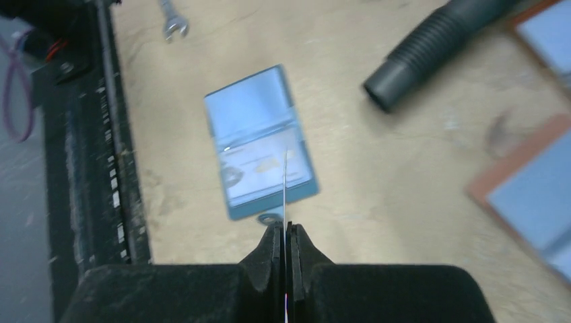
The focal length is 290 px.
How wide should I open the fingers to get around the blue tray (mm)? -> about 101 millimetres
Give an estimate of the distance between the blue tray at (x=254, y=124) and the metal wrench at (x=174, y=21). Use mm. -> about 215 millimetres
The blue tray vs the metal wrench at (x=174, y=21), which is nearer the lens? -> the blue tray
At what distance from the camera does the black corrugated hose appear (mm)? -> about 258 millimetres
